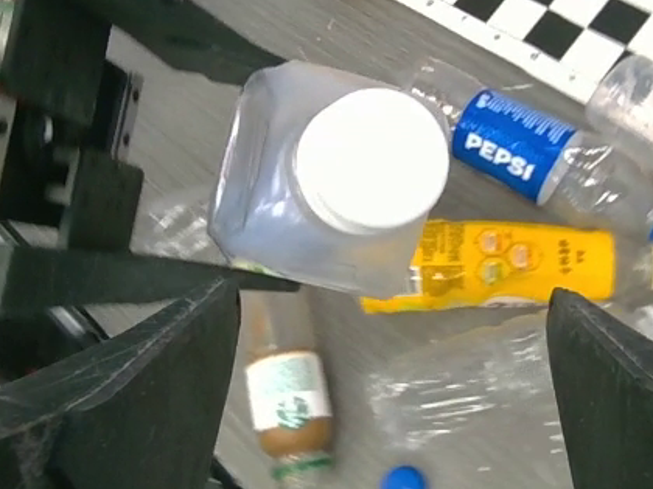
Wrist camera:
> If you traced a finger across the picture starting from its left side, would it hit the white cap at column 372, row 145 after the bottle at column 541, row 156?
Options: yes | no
no
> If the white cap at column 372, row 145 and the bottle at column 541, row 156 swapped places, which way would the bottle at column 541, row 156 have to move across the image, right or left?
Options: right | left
left
